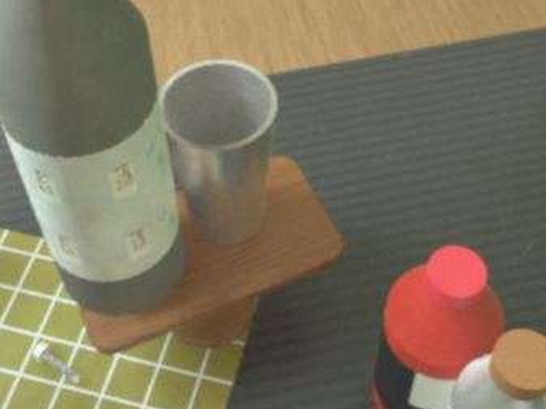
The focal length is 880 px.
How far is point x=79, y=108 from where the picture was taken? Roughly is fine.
373 mm.
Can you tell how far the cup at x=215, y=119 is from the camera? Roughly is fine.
525 mm.
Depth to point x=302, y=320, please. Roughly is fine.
612 mm.
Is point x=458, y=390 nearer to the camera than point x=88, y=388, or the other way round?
Point x=458, y=390.
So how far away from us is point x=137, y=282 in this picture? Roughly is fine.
498 mm.
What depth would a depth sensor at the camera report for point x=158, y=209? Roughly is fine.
465 mm.
